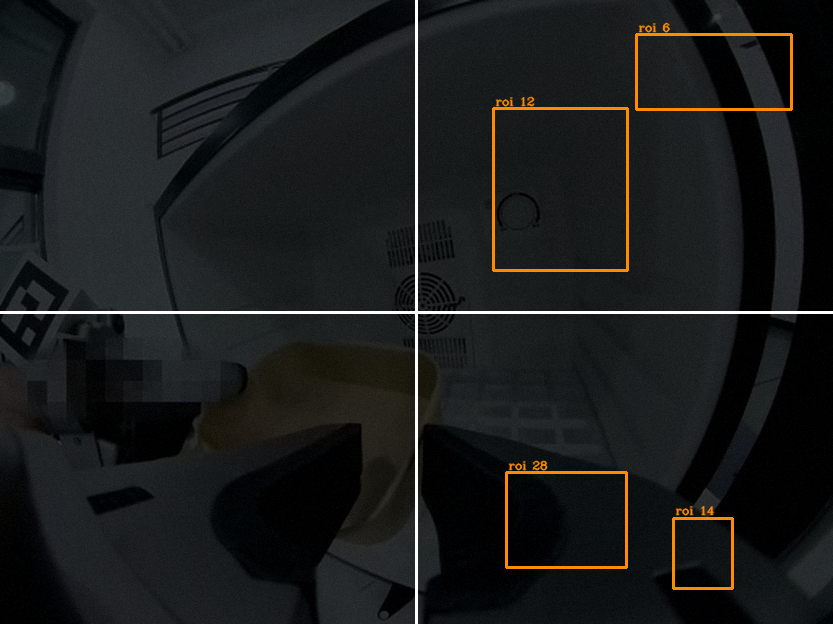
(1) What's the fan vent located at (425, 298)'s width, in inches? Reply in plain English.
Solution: Somewhere near 3.2 inches.
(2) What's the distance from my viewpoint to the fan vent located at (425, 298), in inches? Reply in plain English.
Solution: Close to 11.9 inches.
